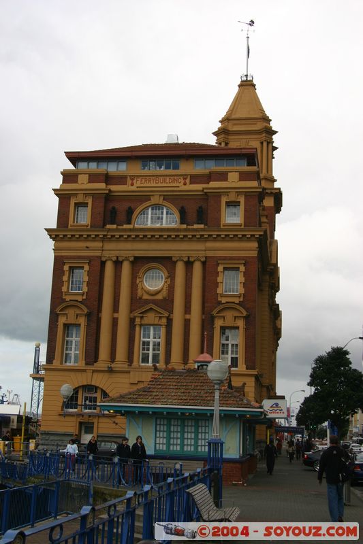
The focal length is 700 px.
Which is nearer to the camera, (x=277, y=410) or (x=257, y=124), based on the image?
(x=277, y=410)

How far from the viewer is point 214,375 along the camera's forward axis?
19047mm

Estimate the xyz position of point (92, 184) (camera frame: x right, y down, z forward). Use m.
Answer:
(-6.41, -6.28, 50.59)

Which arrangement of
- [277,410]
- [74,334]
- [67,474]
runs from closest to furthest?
[67,474]
[277,410]
[74,334]

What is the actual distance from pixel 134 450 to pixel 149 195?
28.2m

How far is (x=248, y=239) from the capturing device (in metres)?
47.4

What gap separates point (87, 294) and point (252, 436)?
16.8 m

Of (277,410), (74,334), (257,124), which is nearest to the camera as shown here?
(277,410)

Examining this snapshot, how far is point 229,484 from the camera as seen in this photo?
94.1ft

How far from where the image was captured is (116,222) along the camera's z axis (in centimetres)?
4994

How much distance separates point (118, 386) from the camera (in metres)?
47.0

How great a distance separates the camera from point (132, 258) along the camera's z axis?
48844 mm

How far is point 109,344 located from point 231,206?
41.5 ft

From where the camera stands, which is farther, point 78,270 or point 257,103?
point 257,103

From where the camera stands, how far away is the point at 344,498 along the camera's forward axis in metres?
22.9

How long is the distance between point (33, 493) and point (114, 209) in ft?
113

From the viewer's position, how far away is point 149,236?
48.6 m

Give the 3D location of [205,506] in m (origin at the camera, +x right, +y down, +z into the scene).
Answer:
(0.46, 4.49, 13.47)

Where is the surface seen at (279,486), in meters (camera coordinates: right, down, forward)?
(4.17, 9.14, 29.97)

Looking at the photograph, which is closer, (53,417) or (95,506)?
(95,506)

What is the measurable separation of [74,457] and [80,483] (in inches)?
111

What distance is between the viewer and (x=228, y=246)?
47.8 metres

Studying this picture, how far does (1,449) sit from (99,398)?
13.8m
